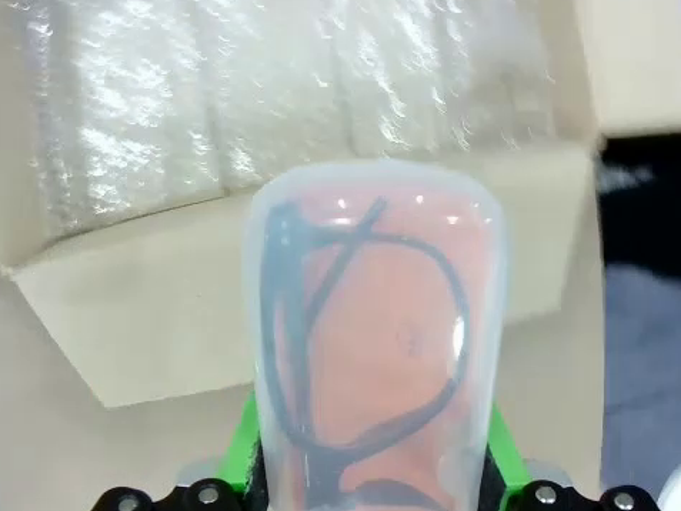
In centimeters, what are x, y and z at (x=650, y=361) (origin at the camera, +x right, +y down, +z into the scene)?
(96.7, 32.0, 138.9)

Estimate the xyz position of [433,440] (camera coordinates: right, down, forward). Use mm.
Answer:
(22, 44, 116)

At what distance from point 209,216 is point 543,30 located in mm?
229

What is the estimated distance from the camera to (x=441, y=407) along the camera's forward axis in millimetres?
115

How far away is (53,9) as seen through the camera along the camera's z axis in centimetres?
29.6

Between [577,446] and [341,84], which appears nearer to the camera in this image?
[341,84]

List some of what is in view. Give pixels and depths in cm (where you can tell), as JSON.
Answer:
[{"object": "pink glasses case", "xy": [370, 330]}, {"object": "bubble wrap", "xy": [249, 59], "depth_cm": 32.4}]

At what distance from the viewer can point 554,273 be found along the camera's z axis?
33.1cm

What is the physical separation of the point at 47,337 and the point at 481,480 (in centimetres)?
35.4

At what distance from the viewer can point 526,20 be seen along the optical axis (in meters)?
0.29

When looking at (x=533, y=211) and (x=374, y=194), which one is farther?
(x=533, y=211)

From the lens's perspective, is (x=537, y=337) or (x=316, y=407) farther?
(x=537, y=337)

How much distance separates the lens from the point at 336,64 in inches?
12.97

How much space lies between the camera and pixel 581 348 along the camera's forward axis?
40.9cm

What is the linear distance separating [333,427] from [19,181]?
0.28 metres

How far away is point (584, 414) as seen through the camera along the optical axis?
1.391 feet

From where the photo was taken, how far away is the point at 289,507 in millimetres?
122

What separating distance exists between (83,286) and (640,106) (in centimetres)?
34.8
